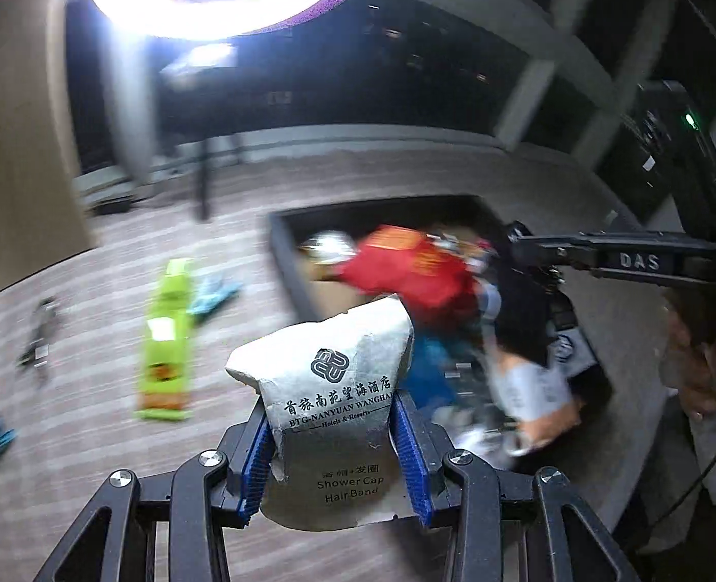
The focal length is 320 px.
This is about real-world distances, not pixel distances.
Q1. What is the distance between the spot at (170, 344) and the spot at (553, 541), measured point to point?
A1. 293 mm

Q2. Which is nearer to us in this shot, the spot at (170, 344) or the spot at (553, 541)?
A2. the spot at (553, 541)

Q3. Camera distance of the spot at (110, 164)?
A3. 338 mm

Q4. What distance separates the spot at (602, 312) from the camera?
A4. 473 mm

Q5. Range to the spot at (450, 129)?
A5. 673 mm

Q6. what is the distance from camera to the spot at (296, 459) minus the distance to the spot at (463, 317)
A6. -180 mm

